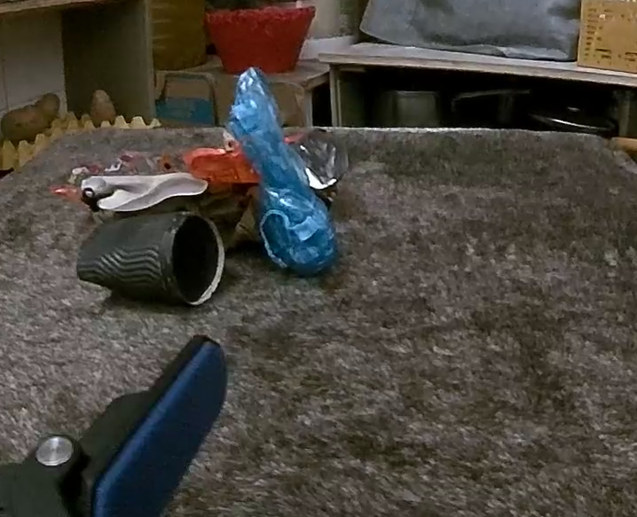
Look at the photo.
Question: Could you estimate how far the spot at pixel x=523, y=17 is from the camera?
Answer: Close to 894 mm.

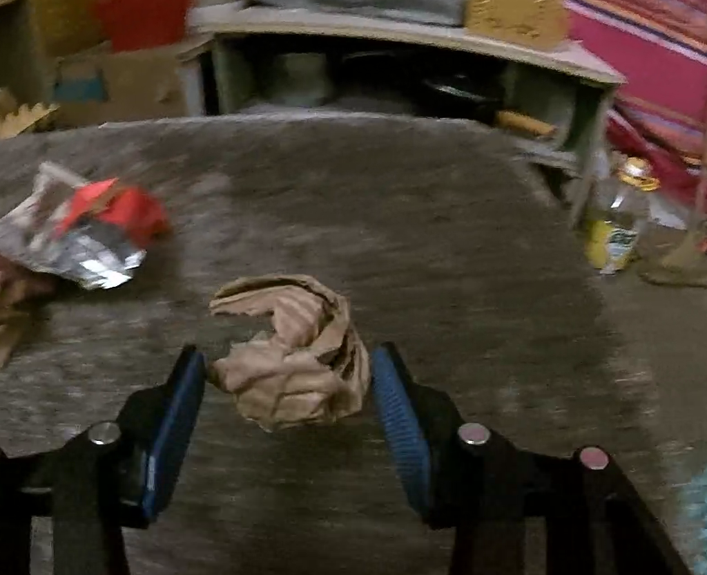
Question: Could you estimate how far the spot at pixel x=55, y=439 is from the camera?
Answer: Close to 163 mm.

